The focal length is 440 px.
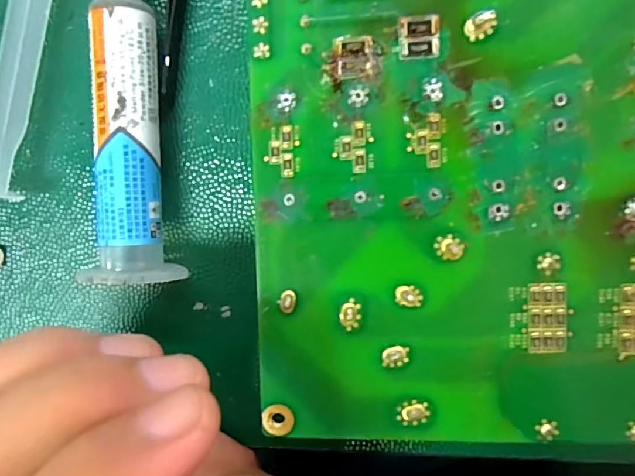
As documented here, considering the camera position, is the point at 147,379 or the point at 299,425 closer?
the point at 147,379

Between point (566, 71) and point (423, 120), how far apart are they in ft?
0.099

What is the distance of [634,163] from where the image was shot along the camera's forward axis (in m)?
0.100

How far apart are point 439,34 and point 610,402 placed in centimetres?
8.8

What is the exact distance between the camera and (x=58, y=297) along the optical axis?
141mm

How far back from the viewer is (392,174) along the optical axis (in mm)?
100

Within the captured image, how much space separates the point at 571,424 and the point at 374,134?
0.078m

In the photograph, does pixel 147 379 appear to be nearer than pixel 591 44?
Yes

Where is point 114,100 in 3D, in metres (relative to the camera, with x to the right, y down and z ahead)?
(-0.055, -0.037, 0.115)

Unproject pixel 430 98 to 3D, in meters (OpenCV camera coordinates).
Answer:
(0.024, -0.030, 0.099)

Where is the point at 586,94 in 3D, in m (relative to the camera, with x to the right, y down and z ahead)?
(0.056, -0.030, 0.099)

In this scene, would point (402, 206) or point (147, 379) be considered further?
point (402, 206)

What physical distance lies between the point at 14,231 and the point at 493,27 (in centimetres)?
15.0

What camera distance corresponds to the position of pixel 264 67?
9.9cm

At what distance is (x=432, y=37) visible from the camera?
0.322 ft

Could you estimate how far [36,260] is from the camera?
0.458 ft

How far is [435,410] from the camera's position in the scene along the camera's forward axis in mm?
103

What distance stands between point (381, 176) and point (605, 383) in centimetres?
6.7

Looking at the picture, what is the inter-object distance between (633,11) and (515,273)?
58 millimetres

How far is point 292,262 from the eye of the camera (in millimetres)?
101

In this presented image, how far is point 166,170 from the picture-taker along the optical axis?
0.133 metres
